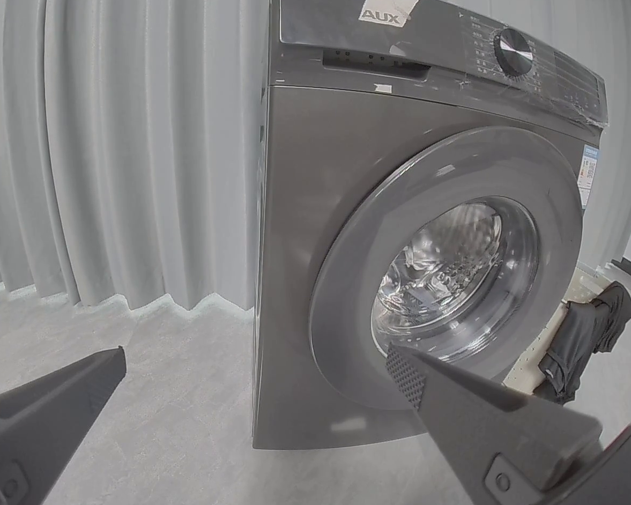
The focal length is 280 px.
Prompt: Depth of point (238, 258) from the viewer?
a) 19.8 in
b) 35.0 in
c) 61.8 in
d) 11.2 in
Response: b)

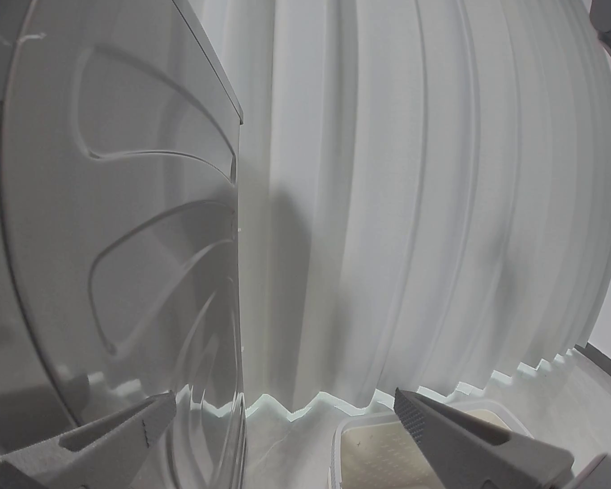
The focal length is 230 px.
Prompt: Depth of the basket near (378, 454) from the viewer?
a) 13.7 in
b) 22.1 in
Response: a)

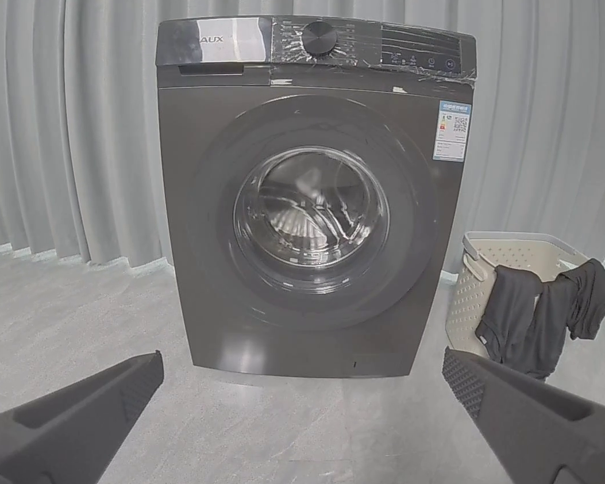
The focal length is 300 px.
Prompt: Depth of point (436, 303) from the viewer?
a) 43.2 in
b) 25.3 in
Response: a)

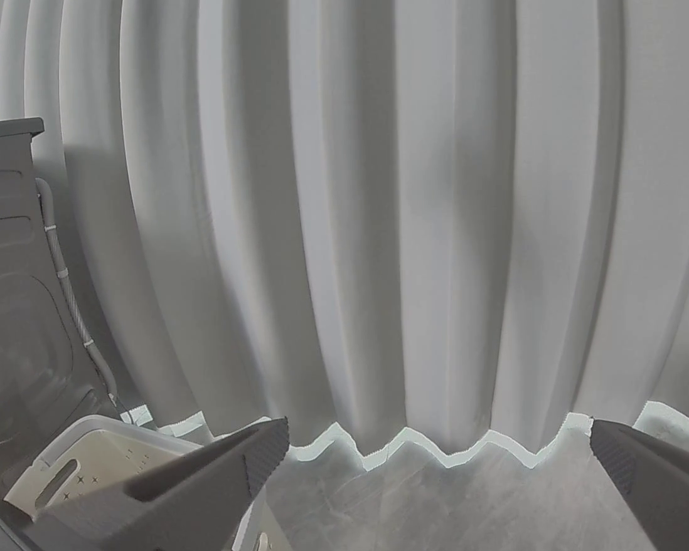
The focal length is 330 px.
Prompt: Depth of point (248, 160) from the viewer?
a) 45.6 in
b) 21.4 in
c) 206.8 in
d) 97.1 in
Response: b)

